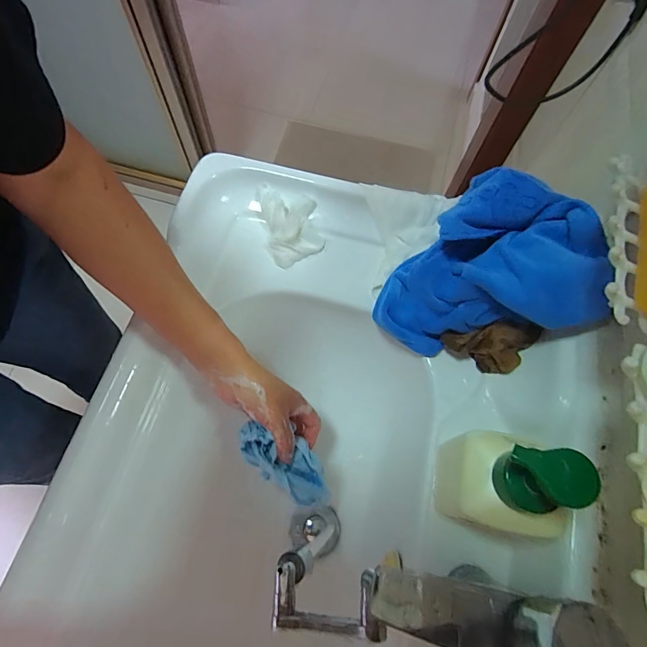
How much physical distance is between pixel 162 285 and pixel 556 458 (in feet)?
1.12

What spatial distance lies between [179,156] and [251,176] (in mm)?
940

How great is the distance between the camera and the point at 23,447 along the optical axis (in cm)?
58.0

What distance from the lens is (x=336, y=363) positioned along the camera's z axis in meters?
0.55

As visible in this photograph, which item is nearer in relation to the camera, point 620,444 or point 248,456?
point 620,444

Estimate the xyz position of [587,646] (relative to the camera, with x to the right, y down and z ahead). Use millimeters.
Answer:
(148, 182, 224)

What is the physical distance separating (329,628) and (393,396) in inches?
11.04

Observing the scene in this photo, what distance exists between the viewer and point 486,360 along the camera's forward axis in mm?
449

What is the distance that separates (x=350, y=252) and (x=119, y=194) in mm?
269

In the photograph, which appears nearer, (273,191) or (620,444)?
(620,444)

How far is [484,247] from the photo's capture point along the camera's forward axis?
42.2 centimetres

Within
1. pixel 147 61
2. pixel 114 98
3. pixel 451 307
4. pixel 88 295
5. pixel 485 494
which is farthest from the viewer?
pixel 114 98

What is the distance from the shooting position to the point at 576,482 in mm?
245

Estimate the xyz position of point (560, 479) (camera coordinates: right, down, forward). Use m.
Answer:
(0.147, 0.097, 0.247)

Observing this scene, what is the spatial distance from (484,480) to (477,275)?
18.8 centimetres

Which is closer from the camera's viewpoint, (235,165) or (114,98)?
(235,165)

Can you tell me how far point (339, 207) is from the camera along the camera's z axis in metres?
0.50

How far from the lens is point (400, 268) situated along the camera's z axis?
46.2 centimetres

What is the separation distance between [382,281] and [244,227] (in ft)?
0.62

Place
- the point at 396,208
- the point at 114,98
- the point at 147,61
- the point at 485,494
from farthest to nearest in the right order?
the point at 114,98 → the point at 147,61 → the point at 396,208 → the point at 485,494

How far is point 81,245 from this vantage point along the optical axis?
34.4 cm

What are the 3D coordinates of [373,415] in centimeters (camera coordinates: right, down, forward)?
(6.8, 12.4, 53.8)

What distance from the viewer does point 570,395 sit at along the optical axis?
0.39 metres
